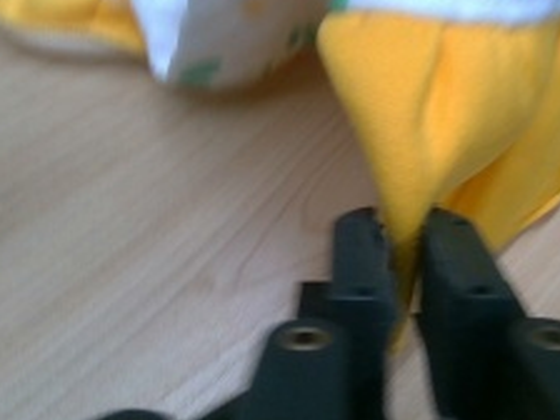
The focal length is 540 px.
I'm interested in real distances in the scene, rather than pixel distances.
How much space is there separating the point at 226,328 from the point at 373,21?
91 mm

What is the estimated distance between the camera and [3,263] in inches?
6.27

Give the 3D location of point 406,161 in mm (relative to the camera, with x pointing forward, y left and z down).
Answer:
(96, -23, -9)

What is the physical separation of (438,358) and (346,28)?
0.060 m

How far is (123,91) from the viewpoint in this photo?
0.190 m

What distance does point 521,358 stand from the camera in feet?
0.213

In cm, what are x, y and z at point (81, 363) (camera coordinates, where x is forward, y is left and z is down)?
(14.6, 5.1, 4.0)

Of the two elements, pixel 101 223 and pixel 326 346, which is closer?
pixel 326 346

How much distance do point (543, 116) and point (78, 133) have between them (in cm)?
13.9

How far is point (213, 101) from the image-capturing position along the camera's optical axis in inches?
7.46

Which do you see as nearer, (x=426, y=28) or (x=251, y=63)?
(x=426, y=28)

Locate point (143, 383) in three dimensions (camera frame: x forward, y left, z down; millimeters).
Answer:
(144, 35, 45)

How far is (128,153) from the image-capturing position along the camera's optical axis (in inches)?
7.01

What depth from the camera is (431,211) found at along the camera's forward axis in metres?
0.103

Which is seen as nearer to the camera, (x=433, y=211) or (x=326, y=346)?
(x=326, y=346)

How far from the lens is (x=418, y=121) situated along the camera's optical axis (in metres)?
0.096

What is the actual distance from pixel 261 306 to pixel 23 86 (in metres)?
0.110

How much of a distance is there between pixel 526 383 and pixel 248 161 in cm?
12.7

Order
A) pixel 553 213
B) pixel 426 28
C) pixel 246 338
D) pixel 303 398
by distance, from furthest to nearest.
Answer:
1. pixel 553 213
2. pixel 246 338
3. pixel 426 28
4. pixel 303 398

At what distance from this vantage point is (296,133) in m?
0.184

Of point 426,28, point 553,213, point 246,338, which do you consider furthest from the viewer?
point 553,213

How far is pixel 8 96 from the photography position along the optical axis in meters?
0.188
